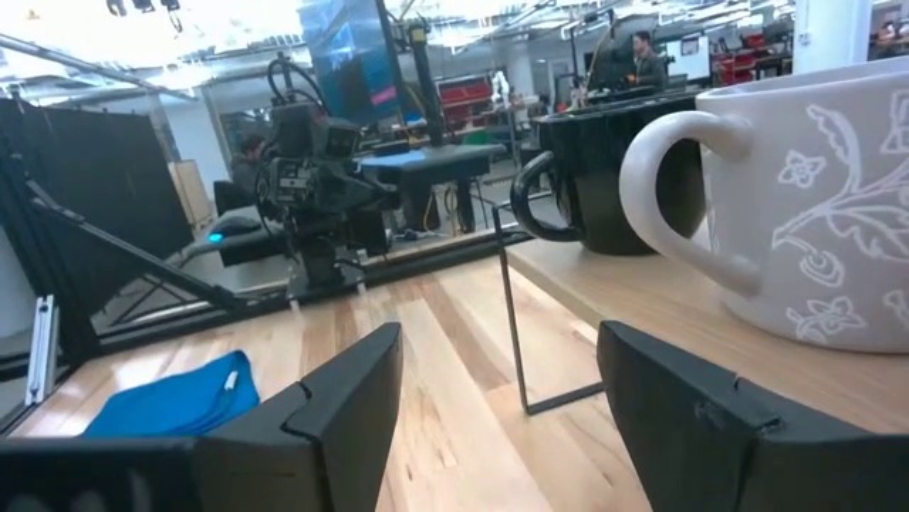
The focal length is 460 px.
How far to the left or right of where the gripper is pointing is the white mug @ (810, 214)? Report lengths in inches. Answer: My estimate is 4.1 inches to the right.
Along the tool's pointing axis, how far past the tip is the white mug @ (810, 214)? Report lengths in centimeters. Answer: That'd be 4.9 centimeters.
